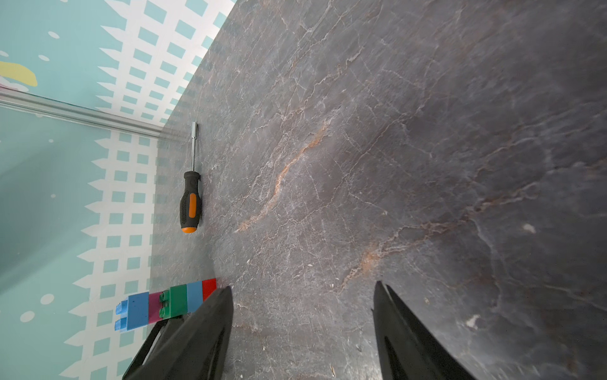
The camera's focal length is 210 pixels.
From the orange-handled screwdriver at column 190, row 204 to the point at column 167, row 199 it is 0.242 m.
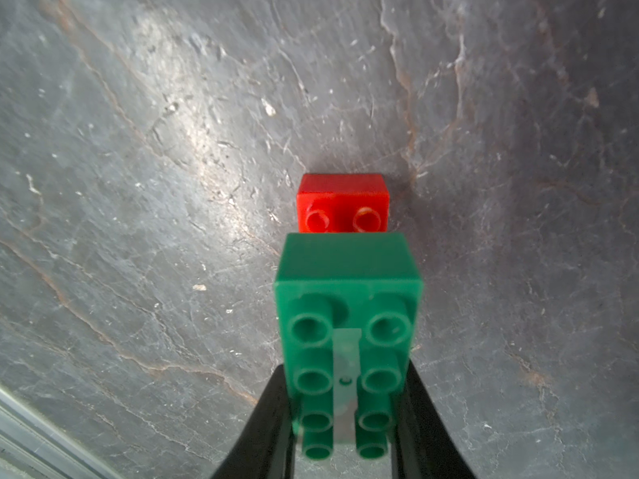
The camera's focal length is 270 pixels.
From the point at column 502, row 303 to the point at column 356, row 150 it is 0.134 m.
